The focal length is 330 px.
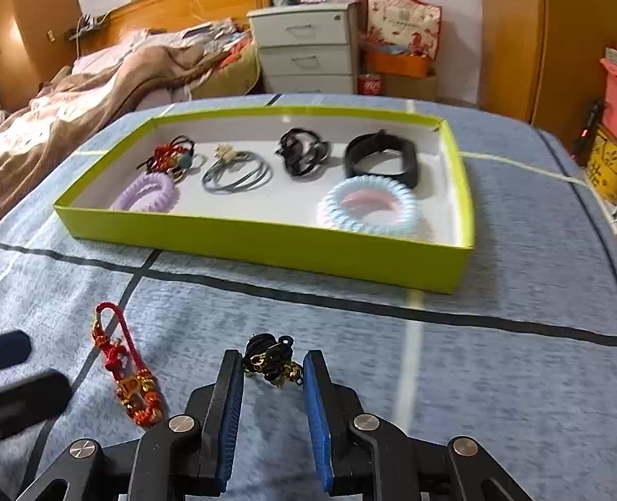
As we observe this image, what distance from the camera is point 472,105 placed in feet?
4.88

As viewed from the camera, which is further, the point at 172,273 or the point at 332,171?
the point at 332,171

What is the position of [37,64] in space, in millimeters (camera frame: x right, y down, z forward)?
(-1679, -1286, 1311)

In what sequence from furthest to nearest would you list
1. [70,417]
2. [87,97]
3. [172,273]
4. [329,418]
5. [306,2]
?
1. [306,2]
2. [87,97]
3. [172,273]
4. [70,417]
5. [329,418]

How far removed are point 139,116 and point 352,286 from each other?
411mm

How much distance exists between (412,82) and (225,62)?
834 mm

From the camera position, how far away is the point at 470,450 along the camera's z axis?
0.06 m

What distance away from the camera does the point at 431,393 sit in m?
0.12

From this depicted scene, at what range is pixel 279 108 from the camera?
263mm

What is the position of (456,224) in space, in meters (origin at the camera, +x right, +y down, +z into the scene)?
(0.083, -0.016, 0.170)

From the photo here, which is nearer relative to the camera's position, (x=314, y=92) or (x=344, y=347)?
(x=344, y=347)

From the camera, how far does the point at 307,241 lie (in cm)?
15.3

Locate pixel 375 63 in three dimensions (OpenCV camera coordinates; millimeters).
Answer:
(326, -859, 1313)

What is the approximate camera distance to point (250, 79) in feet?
3.92

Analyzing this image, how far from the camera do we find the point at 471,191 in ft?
0.71

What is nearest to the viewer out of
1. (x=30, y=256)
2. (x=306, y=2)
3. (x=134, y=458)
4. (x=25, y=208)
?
(x=134, y=458)

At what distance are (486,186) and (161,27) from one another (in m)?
2.02

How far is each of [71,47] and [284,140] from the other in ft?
8.01

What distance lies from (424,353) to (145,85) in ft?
2.85

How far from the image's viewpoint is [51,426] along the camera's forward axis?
0.348 feet

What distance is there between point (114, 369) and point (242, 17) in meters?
1.77

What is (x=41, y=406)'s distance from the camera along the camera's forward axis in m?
0.08

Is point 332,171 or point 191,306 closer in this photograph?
point 191,306
